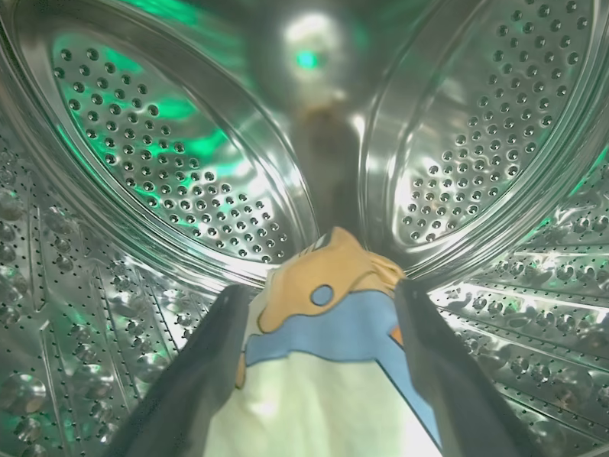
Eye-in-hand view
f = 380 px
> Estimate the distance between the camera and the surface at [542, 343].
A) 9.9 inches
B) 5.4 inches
A)
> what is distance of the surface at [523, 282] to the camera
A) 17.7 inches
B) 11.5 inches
B)
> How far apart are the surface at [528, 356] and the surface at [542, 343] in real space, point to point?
0.5 inches
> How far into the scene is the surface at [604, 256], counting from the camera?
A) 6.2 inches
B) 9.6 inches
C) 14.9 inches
B)
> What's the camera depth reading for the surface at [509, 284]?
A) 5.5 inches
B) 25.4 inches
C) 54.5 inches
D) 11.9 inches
D)
